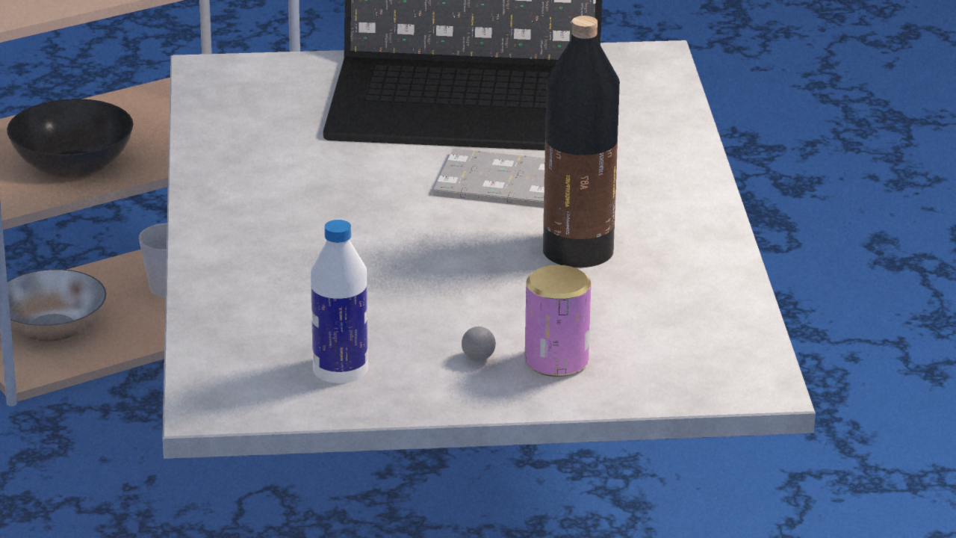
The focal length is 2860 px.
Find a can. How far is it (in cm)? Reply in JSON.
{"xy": [557, 320], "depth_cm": 324.5}
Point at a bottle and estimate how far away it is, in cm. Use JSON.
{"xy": [581, 152], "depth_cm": 342.8}
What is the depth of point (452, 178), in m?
3.688
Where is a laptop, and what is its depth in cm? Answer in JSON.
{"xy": [450, 71], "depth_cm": 395.5}
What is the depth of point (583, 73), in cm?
339.1
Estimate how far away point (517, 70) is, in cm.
396.1
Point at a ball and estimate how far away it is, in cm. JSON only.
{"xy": [478, 343], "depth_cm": 329.0}
